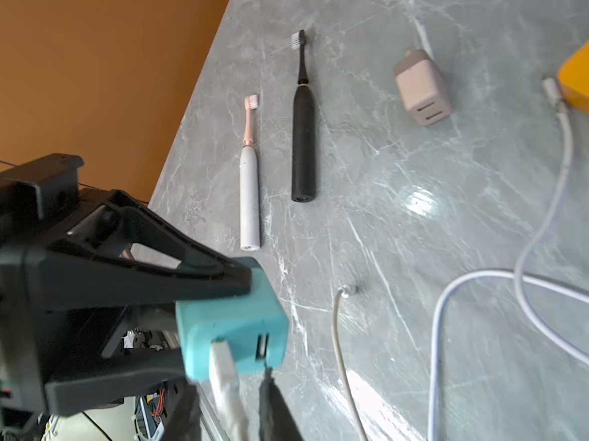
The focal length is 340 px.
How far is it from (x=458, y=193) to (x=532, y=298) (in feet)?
0.28

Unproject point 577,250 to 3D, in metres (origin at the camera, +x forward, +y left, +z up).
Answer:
(0.253, -0.174, -0.017)

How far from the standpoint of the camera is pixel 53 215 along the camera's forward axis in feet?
0.39

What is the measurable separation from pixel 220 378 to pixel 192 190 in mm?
486

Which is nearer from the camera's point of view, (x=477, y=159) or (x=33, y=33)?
(x=477, y=159)

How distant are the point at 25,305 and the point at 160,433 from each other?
0.47 meters

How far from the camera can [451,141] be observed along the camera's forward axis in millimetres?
314

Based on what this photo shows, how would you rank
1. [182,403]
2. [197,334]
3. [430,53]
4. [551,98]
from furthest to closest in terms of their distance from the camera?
[430,53], [551,98], [197,334], [182,403]

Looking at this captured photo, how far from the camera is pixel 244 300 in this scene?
13.4cm

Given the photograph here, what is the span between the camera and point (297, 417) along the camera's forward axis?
0.35 meters

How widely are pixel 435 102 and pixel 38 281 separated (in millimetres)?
300

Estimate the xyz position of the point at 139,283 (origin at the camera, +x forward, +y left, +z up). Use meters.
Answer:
(0.116, 0.057, -0.021)

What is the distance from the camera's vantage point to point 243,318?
0.13 meters

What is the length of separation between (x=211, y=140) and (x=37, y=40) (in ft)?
1.05

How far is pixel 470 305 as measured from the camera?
28.1 cm

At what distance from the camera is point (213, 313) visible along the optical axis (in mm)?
125

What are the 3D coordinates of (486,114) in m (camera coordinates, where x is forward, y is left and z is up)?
(0.302, -0.148, 0.079)

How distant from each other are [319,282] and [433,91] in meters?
0.19

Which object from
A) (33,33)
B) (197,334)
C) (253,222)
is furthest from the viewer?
(33,33)

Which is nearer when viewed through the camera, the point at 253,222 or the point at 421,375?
the point at 421,375

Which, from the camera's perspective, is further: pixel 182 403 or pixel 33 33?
pixel 33 33

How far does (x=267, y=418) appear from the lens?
0.262 feet

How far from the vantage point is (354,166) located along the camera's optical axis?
0.37 meters
